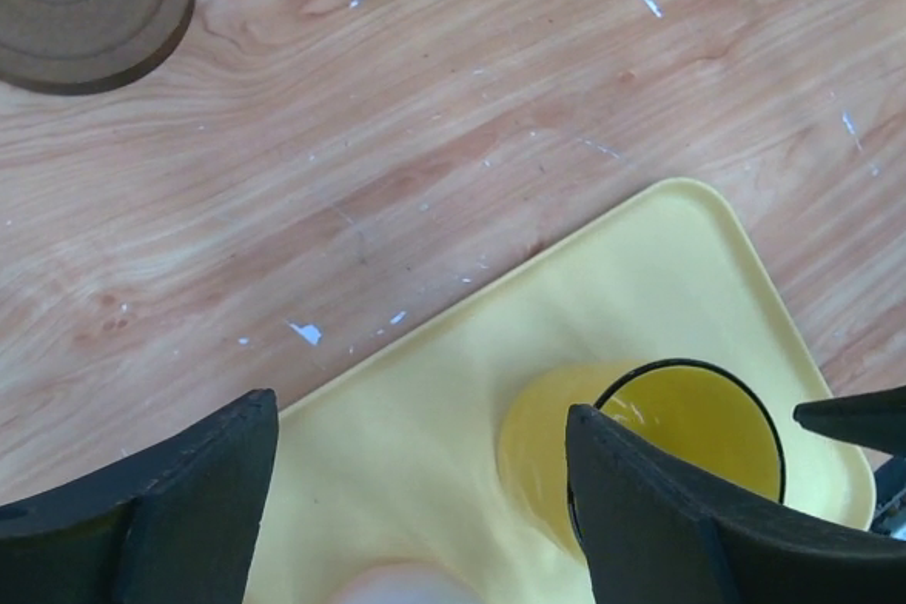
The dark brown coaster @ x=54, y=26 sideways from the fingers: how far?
Left: 15.4cm
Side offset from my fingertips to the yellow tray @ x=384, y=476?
Left: 1.7cm
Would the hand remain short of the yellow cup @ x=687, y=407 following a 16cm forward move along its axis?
Nope
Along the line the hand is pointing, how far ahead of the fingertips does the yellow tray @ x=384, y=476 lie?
Roughly 4.5cm
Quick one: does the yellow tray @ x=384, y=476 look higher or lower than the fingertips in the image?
Lower
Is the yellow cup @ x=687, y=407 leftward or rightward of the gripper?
Right
